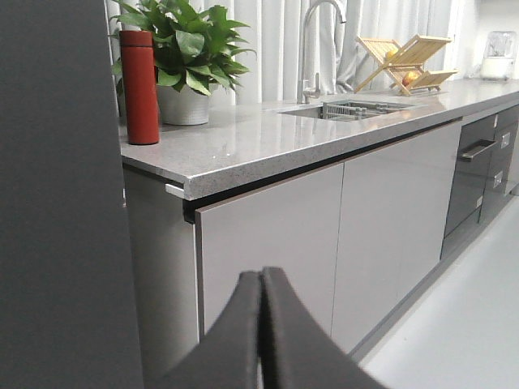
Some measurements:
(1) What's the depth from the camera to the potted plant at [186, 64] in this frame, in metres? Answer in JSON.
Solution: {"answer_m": 1.009}
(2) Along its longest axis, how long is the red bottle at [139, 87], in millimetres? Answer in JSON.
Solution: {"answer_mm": 234}
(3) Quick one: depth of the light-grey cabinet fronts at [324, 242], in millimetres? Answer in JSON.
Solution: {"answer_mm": 1027}
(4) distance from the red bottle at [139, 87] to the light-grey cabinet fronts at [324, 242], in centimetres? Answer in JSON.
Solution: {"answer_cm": 58.0}
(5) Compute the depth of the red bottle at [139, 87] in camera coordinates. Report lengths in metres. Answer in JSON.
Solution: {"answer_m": 0.831}
